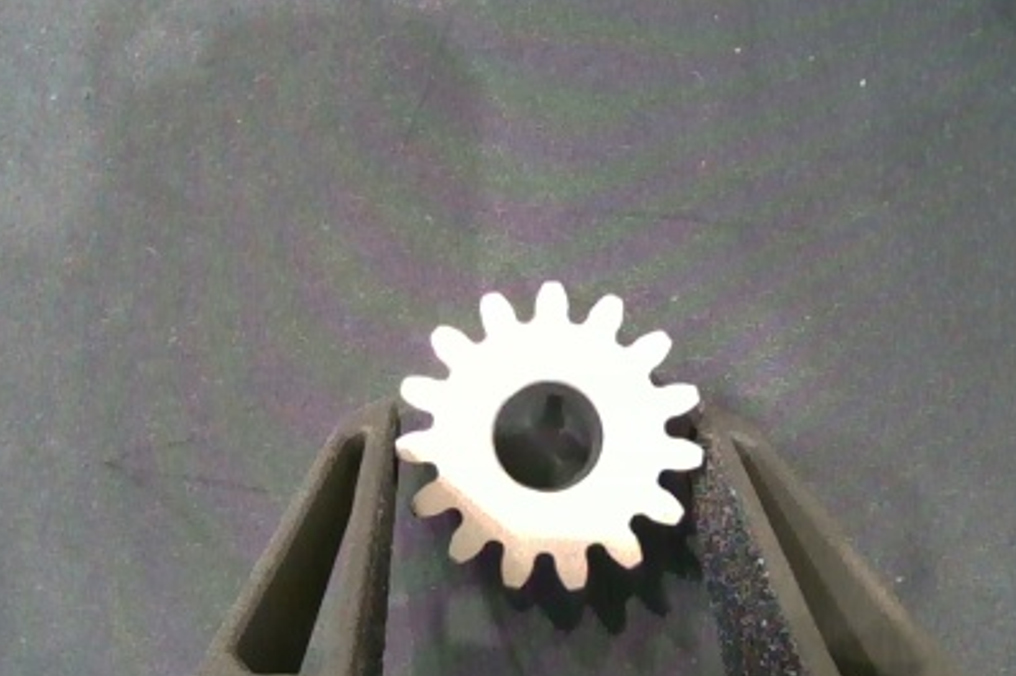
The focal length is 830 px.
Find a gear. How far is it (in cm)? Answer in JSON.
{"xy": [555, 366], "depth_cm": 11.2}
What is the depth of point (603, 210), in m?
0.137
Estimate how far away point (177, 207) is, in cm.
14.0
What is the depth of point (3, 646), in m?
0.143
